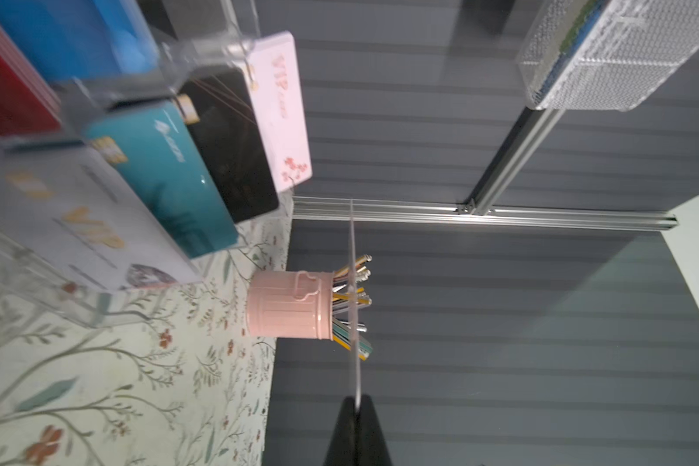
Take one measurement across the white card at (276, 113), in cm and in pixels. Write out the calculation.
Physical size: about 8.7 cm
Endpoints: (266, 37), (287, 189)
Size in pixels = sqrt((287 - 266)^2 + (189 - 37)^2) = 153 px
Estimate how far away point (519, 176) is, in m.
0.63
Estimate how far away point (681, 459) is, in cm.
54.2
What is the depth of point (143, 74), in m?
0.10
